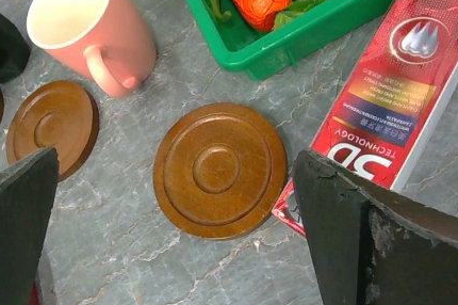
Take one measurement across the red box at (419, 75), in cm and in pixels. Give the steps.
Actual span: about 5.8 cm
Endpoints: (367, 47), (452, 93)
Apparent span = sqrt((452 - 367)^2 + (93 - 47)^2) = 97 px
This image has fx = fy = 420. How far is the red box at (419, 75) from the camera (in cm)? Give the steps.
Depth = focal length * actual span / apparent span = 420 * 5.8 / 97 = 25.1 cm
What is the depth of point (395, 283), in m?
0.08
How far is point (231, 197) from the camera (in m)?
0.32
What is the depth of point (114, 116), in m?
0.40
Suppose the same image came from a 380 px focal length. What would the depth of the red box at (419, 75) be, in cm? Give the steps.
Depth = focal length * actual span / apparent span = 380 * 5.8 / 97 = 22.7 cm
